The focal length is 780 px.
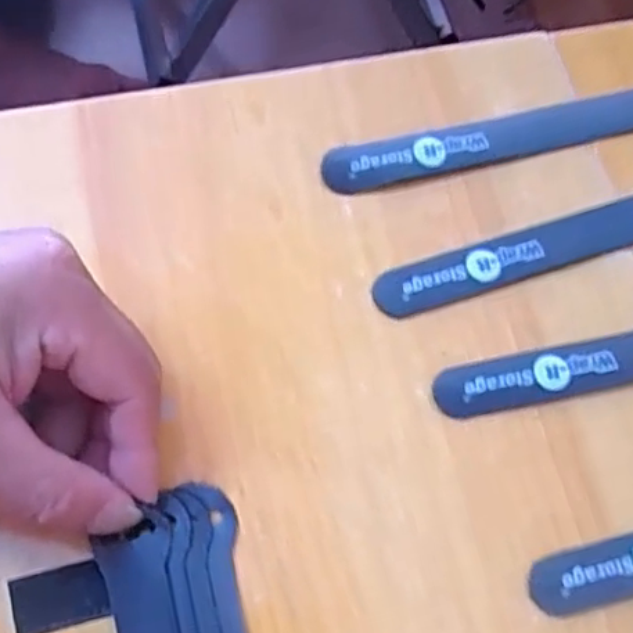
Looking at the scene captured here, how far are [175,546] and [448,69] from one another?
0.711 feet

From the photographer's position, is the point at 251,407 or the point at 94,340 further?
the point at 251,407

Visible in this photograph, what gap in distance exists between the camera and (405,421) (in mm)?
276

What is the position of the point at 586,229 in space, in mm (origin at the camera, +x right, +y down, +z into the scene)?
(105, -34, 309)

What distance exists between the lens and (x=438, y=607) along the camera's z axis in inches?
9.85

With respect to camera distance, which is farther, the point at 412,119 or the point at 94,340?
the point at 412,119

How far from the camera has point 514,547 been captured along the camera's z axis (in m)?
0.26

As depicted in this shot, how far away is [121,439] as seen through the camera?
23.3 cm

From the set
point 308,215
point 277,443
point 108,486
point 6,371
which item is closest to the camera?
point 6,371

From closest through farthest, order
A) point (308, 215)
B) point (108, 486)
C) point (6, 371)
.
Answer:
point (6, 371) → point (108, 486) → point (308, 215)

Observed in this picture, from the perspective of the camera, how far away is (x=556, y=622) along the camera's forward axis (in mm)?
250

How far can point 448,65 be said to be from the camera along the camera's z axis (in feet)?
1.09

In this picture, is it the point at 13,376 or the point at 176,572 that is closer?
the point at 13,376

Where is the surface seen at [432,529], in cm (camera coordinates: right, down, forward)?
(3.9, 7.2, 26.0)

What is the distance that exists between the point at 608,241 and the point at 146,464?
195mm

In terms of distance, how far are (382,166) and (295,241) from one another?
4.7 centimetres

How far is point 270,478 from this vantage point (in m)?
0.26

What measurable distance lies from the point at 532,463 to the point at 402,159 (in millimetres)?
126

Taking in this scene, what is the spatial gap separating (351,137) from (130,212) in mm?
90

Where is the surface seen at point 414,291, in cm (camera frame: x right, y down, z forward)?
(3.6, -0.9, 29.2)

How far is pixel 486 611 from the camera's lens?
25.1 cm

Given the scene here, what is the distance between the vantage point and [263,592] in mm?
249

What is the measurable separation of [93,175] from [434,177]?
13.4 cm
